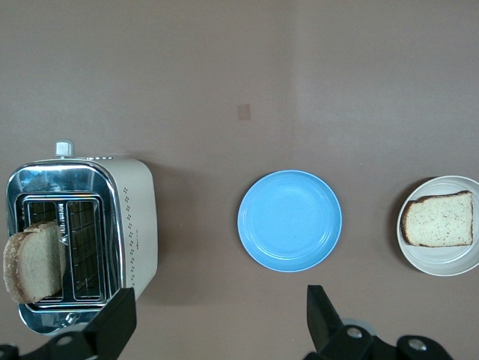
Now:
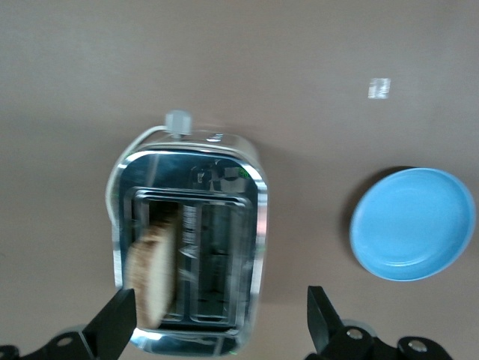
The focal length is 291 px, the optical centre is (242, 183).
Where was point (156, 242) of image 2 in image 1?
[33, 232]
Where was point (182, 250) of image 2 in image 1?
[60, 240]
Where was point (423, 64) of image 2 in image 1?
[274, 91]
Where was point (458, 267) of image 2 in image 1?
[346, 257]
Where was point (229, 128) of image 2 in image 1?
[129, 155]
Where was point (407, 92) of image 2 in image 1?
[266, 113]
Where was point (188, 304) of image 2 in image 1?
[71, 286]
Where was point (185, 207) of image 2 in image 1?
[58, 205]
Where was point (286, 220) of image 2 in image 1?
[186, 227]
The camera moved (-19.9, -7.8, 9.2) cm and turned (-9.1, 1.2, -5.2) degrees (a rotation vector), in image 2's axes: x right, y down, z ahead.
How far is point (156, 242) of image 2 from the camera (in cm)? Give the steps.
Match in image 1: (33, 232)
Lens distortion: small
Corrected for the turn = (33, 232) rotated by (9.1, -1.2, 5.2) degrees = (24, 166)
Shift in x = 24 - 156 = -132 px
Pixels from centre = 24 - 242 = -218 px
Depth = (focal length * move right - pixels from centre * move ahead) / shift = (291 * (-19.9) - (-218) * 9.2) / (-132) = (-5790.9 - (-2005.6)) / (-132) = -3785.3 / (-132) = 28.7 cm
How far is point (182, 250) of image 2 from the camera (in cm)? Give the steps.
Match in image 1: (60, 240)
Lens distortion: small
Corrected for the turn = (60, 240) rotated by (9.1, -1.2, 5.2) degrees = (52, 177)
Shift in x = 52 - 182 = -130 px
Pixels from centre = 52 - 242 = -190 px
Depth = (focal length * move right - pixels from centre * move ahead) / shift = (291 * (-19.9) - (-190) * 9.2) / (-130) = (-5790.9 - (-1748)) / (-130) = -4042.9 / (-130) = 31.1 cm
